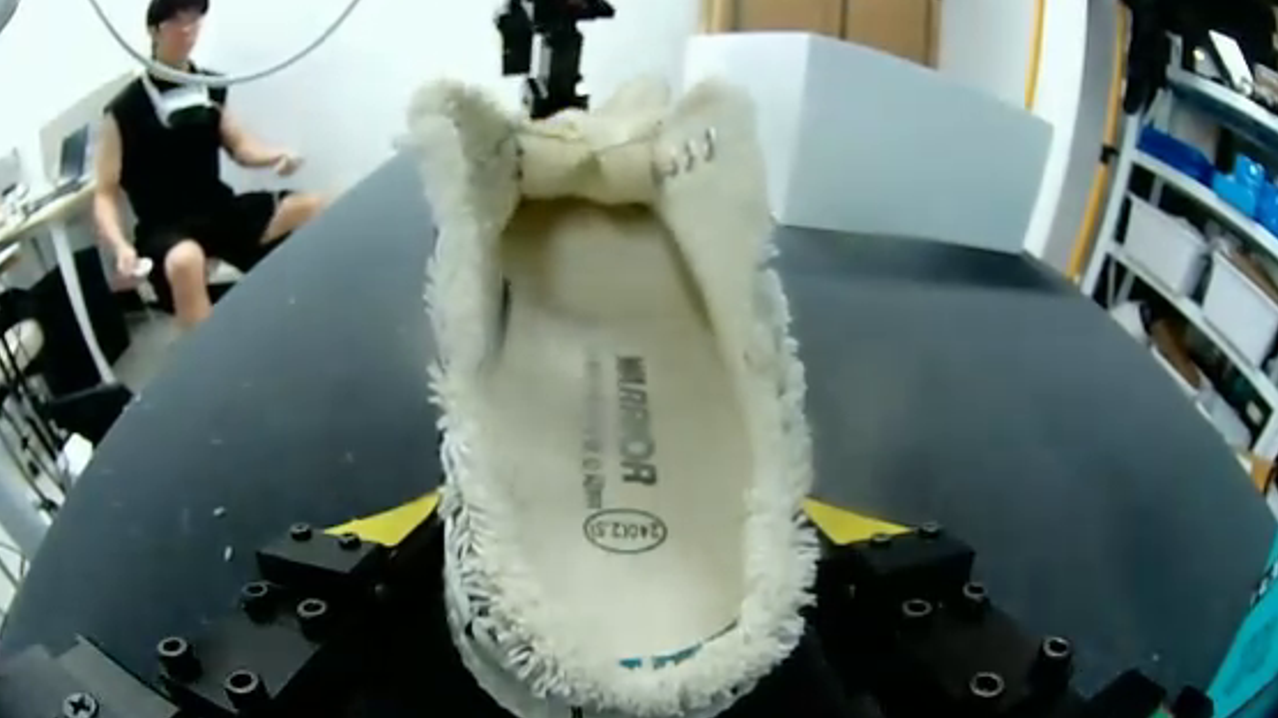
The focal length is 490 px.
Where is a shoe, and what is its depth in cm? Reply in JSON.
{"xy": [632, 548], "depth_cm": 9.7}
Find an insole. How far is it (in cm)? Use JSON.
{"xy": [652, 456], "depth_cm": 11.8}
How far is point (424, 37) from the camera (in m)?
1.22
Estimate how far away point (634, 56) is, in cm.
129.0
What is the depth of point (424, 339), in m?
0.19
